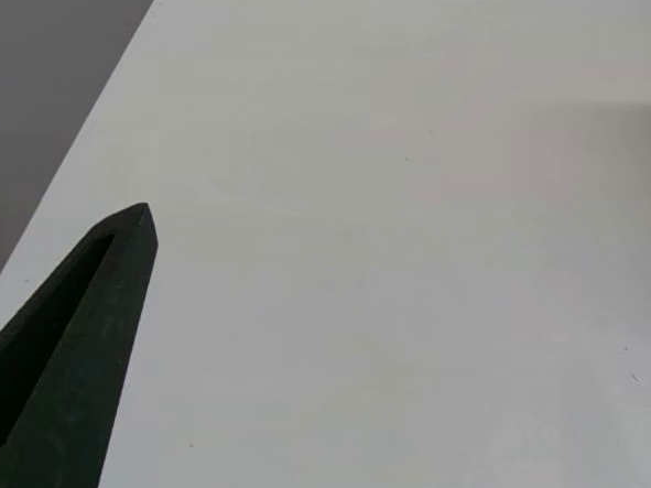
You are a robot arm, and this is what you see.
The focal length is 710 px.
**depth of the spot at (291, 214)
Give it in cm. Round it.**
41 centimeters

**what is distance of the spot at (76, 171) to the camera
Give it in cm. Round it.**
45 centimeters

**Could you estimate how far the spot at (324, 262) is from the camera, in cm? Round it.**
39 centimeters

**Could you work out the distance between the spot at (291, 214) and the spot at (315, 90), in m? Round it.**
0.13 meters

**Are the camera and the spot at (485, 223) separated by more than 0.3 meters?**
yes

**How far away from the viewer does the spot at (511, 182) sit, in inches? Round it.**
17 inches

